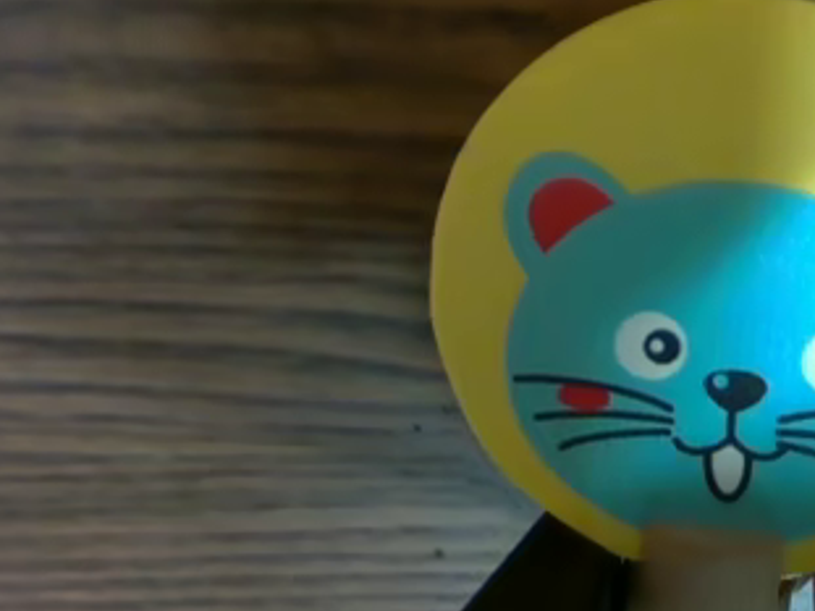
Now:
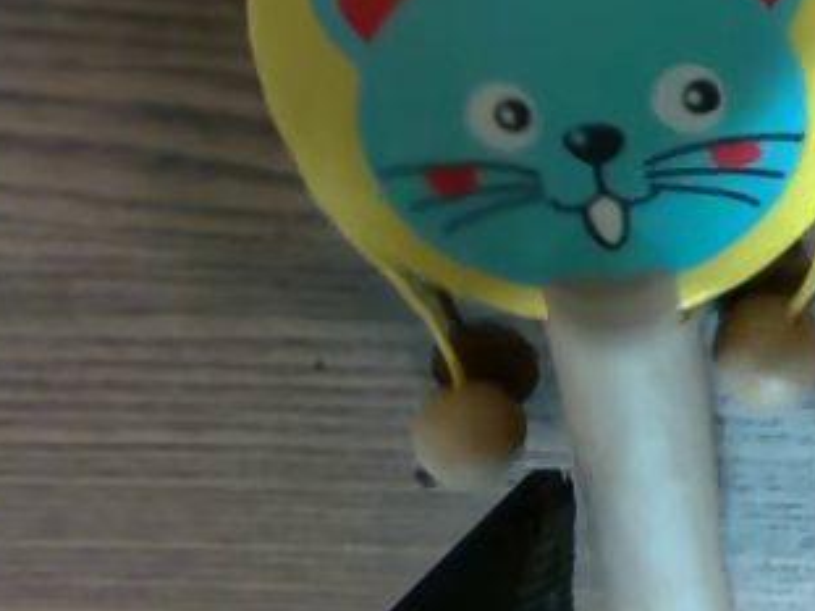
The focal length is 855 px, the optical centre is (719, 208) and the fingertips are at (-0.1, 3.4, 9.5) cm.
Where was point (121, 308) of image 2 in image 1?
[247, 503]
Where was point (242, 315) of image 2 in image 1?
[366, 506]
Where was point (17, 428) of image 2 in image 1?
out of view
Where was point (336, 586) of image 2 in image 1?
out of view
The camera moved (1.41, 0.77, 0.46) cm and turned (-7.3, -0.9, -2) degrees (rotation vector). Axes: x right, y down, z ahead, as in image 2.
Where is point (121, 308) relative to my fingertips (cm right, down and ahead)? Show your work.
Match in image 1: (247, 503)
Lens distortion: small
With the camera's turn undone = (247, 503) rotated by (7.3, 0.9, 2) degrees = (272, 368)
Shift in x = 272 - 121 = 151 px
Pixels from centre = 272 - 719 = -447 px
Depth = (focal length * move right - pixels from centre * move ahead) / shift = (855 * 1.41 - (-447) * 0.46) / 151 = (1205.55 - (-205.62)) / 151 = 1411.17 / 151 = 9.3 cm
Right of the camera = (x - centre x) * depth / focal length = (121 - 719) * 9.3 / 855 = -6.5 cm
Down from the camera = (y - centre y) * depth / focal length = (308 - 208) * 9.3 / 855 = 1.1 cm
From the fingertips = (right, down, depth) - fingertips = (-6.5, 1.1, 9.3) - (-0.1, 3.4, 9.5) = (-6.4, -2.3, -0.2) cm
Between the fingers? no
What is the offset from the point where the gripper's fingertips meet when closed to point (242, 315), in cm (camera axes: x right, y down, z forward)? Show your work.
Match in image 1: (366, 506)
Lens distortion: small
With the camera's turn undone = (366, 506) rotated by (7.3, 0.9, 2) degrees = (385, 375)
Shift in x = 385 - 242 = 143 px
Pixels from centre = 385 - 719 = -334 px
Depth = (focal length * move right - pixels from centre * move ahead) / shift = (855 * 1.41 - (-334) * 0.46) / 143 = (1205.55 - (-153.64)) / 143 = 1359.19 / 143 = 9.5 cm
Right of the camera = (x - centre x) * depth / focal length = (242 - 719) * 9.5 / 855 = -5.3 cm
Down from the camera = (y - centre y) * depth / focal length = (315 - 208) * 9.5 / 855 = 1.2 cm
From the fingertips = (right, down, depth) - fingertips = (-5.3, 1.2, 9.5) - (-0.1, 3.4, 9.5) = (-5.2, -2.2, 0.0) cm
Between the fingers? no
